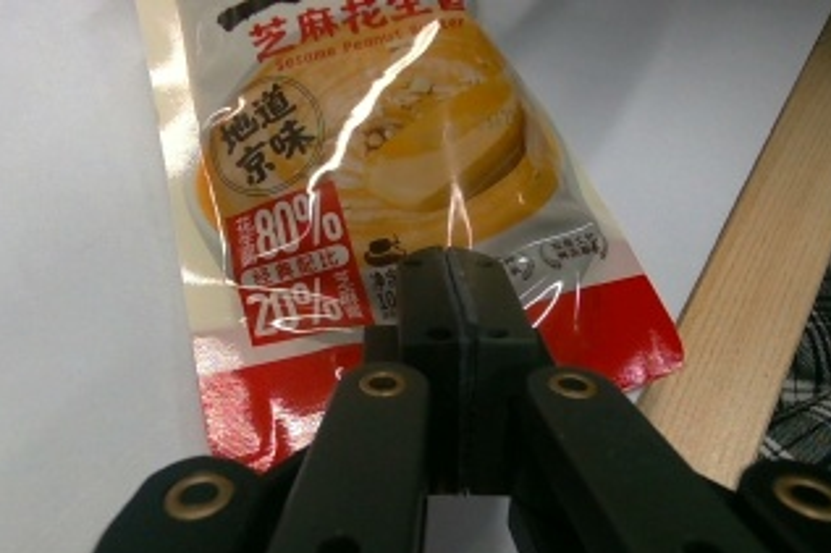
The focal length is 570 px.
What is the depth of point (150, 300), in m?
0.114
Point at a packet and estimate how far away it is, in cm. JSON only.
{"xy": [363, 142], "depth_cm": 11.7}
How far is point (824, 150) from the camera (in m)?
0.161
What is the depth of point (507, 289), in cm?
9.0
